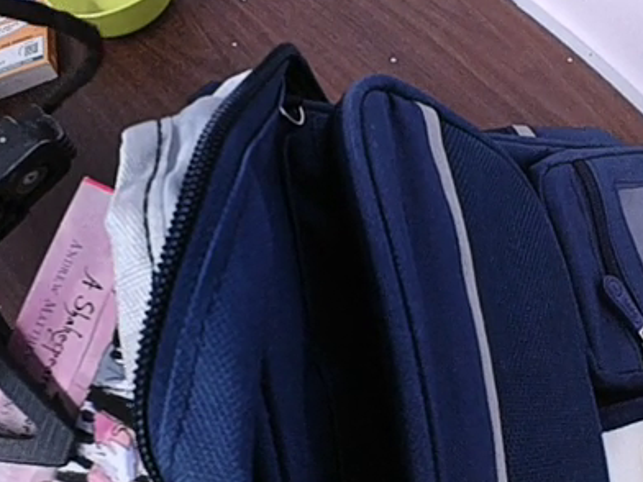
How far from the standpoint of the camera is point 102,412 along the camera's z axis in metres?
0.178

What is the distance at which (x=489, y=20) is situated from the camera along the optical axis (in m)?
0.433

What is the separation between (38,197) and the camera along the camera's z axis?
0.210 metres

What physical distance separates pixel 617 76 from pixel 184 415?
473 millimetres

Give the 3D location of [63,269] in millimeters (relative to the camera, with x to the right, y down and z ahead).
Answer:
(-95, 10, 190)

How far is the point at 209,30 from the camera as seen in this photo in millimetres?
423

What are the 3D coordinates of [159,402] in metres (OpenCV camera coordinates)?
(-0.024, 0.024, 0.077)

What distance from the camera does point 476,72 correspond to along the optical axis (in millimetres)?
411

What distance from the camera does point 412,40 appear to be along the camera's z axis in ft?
1.382

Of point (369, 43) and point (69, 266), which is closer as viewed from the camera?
point (69, 266)

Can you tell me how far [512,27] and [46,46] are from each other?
15.06 inches

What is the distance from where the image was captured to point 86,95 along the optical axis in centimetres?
40.0

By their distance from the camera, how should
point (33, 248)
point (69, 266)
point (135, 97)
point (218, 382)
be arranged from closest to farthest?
point (218, 382), point (69, 266), point (33, 248), point (135, 97)

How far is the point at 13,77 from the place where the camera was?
389 mm

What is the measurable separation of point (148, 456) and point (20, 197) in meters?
0.163

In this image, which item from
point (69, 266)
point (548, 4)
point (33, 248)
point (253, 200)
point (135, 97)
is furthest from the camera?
point (548, 4)

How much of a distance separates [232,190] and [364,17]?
1.241 ft

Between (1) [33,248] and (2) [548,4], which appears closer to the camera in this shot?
(1) [33,248]

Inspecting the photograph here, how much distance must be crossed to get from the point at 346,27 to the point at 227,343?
1.285 feet

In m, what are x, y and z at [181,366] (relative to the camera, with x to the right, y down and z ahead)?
(-0.021, 0.019, 0.079)

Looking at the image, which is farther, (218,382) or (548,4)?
(548,4)

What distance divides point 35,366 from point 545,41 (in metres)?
0.440

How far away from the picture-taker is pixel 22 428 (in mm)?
171
